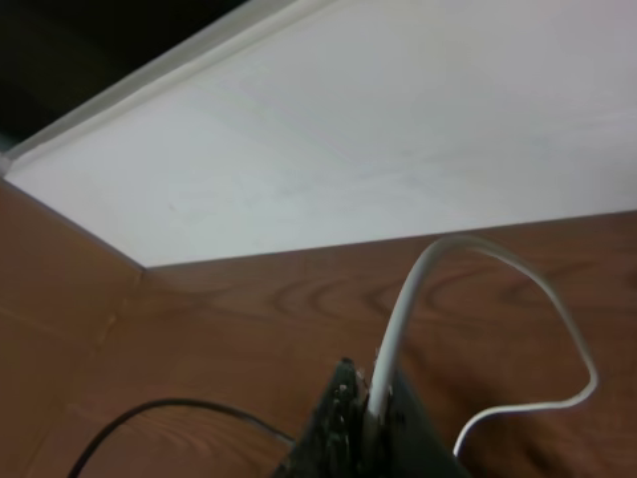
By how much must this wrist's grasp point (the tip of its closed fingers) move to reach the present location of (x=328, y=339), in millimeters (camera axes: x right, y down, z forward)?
(8, 111, 535)

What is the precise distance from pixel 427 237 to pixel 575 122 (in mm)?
270

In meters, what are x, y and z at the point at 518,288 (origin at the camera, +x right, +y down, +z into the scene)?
(0.241, 0.060, 0.498)

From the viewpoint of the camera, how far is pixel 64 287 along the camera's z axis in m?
0.997

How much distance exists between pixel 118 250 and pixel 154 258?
0.102 meters

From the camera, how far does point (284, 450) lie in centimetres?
56.5

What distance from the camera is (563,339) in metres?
0.436

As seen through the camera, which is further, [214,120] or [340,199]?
[340,199]

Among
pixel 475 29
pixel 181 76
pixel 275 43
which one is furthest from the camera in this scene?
pixel 181 76

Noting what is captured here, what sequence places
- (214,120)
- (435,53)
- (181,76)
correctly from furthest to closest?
(214,120) > (181,76) > (435,53)

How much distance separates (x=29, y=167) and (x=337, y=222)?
60.1 centimetres

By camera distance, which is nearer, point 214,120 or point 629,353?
point 629,353

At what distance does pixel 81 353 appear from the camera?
1.010 metres

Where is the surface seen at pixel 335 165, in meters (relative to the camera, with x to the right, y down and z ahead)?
(0.023, -0.097, 0.567)

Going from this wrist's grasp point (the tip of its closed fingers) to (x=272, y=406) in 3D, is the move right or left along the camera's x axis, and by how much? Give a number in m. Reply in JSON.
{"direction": "left", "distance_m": 0.072}

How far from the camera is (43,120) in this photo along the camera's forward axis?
0.841 meters

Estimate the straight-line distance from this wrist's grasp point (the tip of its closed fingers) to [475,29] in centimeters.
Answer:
36.3

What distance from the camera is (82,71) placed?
70.3 centimetres

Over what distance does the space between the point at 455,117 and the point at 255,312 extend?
0.483m

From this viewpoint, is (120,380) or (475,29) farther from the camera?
(120,380)

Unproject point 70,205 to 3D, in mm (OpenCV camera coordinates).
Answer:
(-512, -71, 939)

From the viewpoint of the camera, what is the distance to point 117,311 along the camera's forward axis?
1073 millimetres

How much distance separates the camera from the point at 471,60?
0.382m

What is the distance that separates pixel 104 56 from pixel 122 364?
1.949 ft

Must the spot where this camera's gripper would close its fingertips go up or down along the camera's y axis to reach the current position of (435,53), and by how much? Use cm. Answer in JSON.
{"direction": "up", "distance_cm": 20.6}

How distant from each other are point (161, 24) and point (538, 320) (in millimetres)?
603

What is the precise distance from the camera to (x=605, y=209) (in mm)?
478
